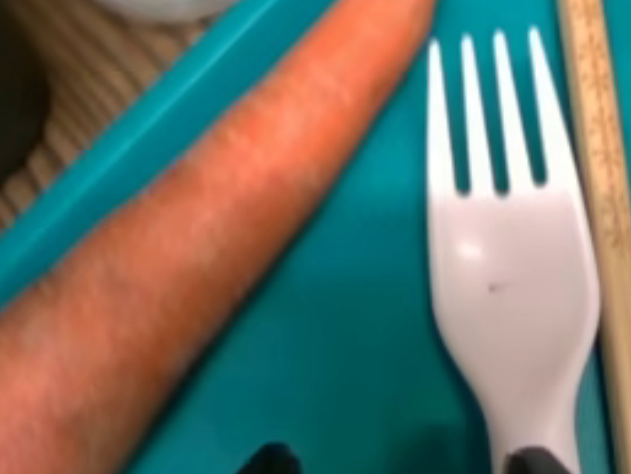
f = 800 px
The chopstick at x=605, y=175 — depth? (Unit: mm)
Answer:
Depth: 122 mm.
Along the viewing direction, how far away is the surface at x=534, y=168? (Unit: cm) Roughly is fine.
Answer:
Estimated at 13 cm.
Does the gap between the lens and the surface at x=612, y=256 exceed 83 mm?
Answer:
yep
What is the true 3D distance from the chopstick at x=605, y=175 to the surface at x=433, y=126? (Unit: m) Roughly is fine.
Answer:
Close to 0.03 m.
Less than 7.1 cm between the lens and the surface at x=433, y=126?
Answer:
nope
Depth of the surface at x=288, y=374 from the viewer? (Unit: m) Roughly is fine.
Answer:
Roughly 0.13 m.
